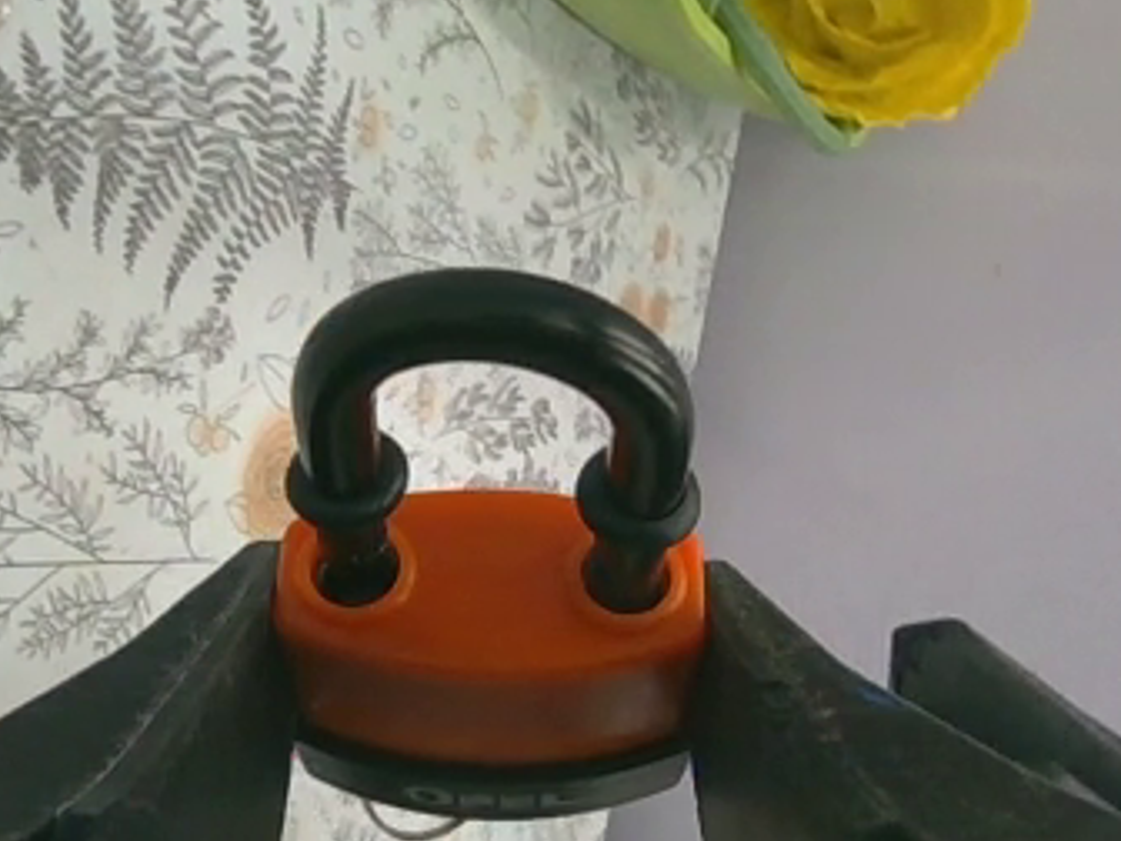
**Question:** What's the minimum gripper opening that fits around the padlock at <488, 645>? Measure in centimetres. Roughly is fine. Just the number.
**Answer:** 4

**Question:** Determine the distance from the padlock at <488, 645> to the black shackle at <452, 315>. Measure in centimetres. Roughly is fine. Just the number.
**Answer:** 4

